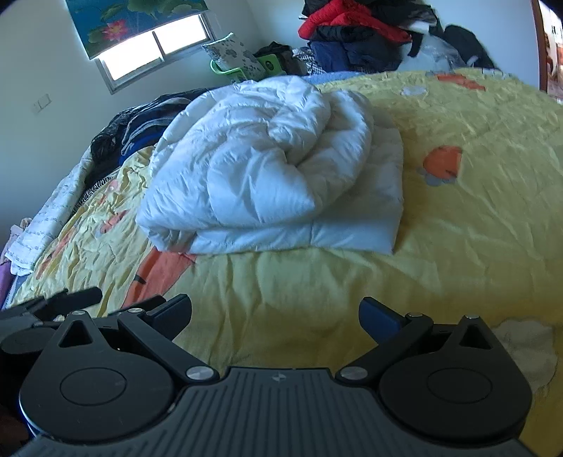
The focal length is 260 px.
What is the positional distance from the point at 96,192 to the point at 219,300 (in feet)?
2.46

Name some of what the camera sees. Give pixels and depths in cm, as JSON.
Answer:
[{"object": "green basket", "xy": [239, 70], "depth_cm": 178.4}]

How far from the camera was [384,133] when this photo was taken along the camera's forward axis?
0.956ft

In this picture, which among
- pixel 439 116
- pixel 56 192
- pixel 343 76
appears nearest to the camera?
pixel 439 116

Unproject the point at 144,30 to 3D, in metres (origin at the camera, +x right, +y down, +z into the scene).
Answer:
(-1.129, -1.726, 1.474)

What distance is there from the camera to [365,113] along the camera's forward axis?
260 mm

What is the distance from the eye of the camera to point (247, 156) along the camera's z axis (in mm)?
181

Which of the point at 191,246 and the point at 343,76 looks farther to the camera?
the point at 343,76

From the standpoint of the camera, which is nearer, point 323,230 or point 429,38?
point 323,230

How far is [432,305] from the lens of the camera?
158 mm

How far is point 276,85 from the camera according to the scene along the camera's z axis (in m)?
0.32

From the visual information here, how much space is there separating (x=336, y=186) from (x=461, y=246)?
119 mm

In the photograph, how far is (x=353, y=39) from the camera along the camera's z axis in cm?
107.9

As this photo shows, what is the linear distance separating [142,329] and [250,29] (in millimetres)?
2983

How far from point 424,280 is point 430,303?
0.02m

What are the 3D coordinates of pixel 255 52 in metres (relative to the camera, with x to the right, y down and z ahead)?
(-0.221, -1.823, 2.157)

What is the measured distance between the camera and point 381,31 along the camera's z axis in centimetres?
103.9

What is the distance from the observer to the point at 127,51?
1504 millimetres
